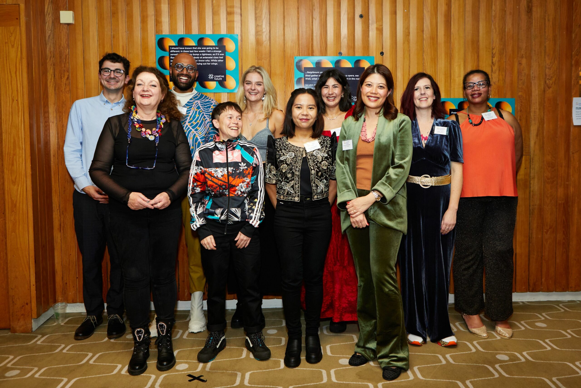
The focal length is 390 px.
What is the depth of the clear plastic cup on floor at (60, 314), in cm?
333.4
